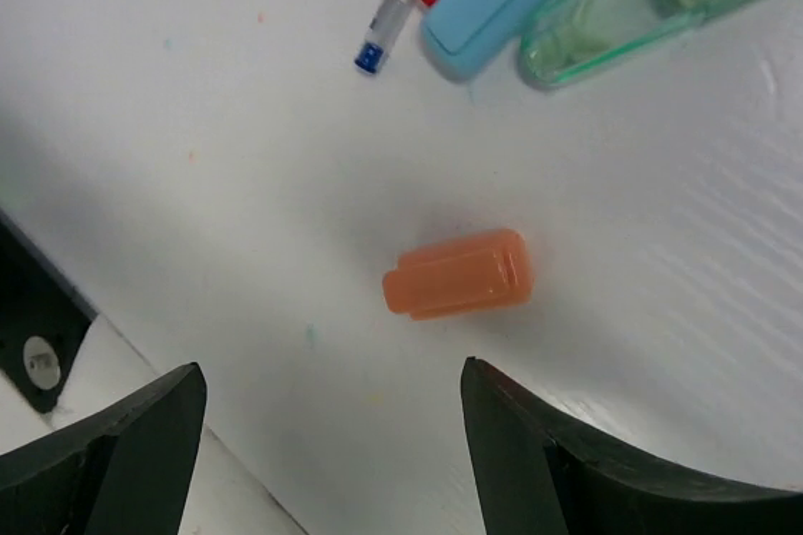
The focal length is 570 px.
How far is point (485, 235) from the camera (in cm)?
18.0
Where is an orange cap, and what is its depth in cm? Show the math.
Location: (478, 272)
Edges: (384, 287), (529, 263)
Span in the image = sqrt((529 - 384)**2 + (287 - 263)**2) = 147 px
Real span ~ 4.7 cm
Depth = focal length * real span / span in the image = 570 * 4.7 / 147 = 18.2 cm
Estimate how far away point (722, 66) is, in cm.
14.5
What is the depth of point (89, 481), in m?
0.09
